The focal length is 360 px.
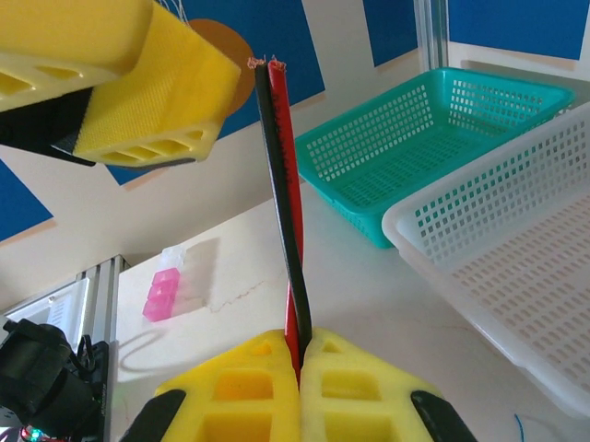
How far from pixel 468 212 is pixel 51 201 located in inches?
25.34

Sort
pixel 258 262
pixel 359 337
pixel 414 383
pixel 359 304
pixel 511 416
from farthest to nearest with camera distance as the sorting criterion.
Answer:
pixel 258 262 > pixel 359 304 > pixel 359 337 > pixel 511 416 > pixel 414 383

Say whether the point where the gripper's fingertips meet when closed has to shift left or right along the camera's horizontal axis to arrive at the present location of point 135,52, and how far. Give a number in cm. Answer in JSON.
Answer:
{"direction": "left", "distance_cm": 3.0}

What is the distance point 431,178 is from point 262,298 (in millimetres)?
273

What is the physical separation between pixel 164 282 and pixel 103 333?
11.8cm

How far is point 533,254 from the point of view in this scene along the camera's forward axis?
1.373 ft

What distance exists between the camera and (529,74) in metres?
0.559

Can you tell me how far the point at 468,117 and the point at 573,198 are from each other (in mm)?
237

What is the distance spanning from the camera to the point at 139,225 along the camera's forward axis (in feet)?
2.242

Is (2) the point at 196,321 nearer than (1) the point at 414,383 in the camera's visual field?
No

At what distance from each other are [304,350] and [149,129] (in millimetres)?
72

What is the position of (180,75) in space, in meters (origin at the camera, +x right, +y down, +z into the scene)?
(-0.030, -0.039, 0.097)

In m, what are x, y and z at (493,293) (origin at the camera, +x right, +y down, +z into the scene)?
(0.221, 0.080, 0.397)

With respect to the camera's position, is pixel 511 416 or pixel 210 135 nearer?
pixel 210 135

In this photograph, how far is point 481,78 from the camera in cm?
58.4

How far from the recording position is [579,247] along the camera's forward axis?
408 mm

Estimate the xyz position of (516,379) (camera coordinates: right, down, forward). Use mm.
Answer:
(206, 147, 331)

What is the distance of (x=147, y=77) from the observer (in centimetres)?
10.2

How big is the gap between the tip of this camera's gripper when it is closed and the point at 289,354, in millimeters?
17

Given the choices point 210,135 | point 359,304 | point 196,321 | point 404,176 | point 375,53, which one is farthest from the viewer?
point 375,53

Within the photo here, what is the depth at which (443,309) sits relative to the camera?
40.8 cm

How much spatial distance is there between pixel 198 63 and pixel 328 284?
421mm

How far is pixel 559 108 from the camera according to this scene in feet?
1.496

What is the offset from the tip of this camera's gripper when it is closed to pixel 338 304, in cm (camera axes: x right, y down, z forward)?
(5.6, 7.2, 36.5)

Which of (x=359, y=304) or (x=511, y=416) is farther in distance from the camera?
(x=359, y=304)

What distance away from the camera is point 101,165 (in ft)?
1.990

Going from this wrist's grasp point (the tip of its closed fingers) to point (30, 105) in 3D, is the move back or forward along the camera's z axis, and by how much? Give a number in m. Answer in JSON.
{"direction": "forward", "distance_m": 0.023}
